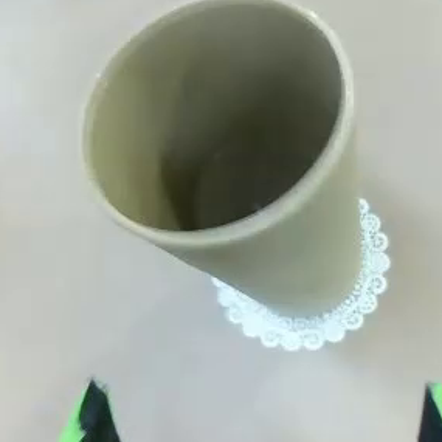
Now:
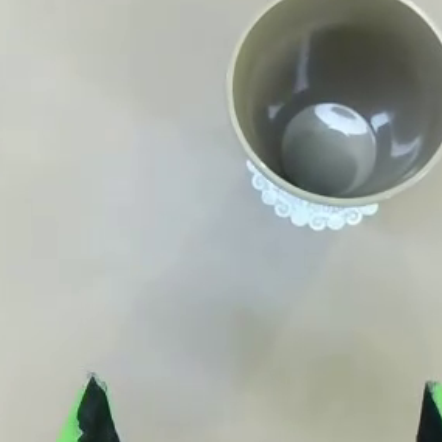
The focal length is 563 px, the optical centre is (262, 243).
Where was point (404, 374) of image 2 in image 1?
out of view
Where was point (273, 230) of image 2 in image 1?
[219, 332]
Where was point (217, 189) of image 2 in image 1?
[175, 274]
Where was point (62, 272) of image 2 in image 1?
[10, 320]
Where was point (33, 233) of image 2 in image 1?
out of view
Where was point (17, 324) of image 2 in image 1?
out of view
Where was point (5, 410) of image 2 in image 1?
out of view
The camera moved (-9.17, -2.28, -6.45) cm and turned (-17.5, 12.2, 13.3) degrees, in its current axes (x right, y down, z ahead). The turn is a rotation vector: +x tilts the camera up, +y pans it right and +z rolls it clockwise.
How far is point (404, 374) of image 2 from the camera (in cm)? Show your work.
In image 1: out of view, so can't triangulate
Depth by eye ≈ 34.8 cm
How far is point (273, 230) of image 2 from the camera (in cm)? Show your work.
In image 1: (219, 332)
Lens distortion: small
Corrected for the turn = (219, 332) rotated by (17.5, -12.2, -13.3) degrees = (97, 182)
Disparity in x = 97 − 273 = -176 px
Pixels from centre = 97 − 262 = -165 px
Depth = (focal length × move right − pixels from centre × move ahead) ÷ disparity = (563 × (-9.17) − (-165) × (-6.45)) ÷ (-176) = (-5162.71 − 1064.25) ÷ (-176) = -6226.96 ÷ (-176) = 35.4 cm
